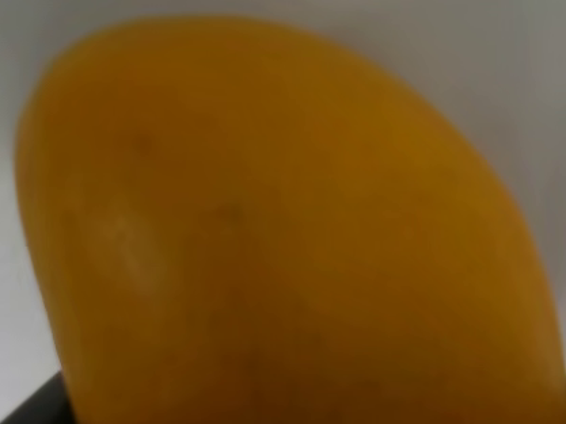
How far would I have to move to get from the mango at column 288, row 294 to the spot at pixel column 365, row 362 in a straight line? 1.1 cm
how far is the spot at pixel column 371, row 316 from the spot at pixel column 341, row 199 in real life 1.3 cm
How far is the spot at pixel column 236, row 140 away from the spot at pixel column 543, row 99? 4.8 cm
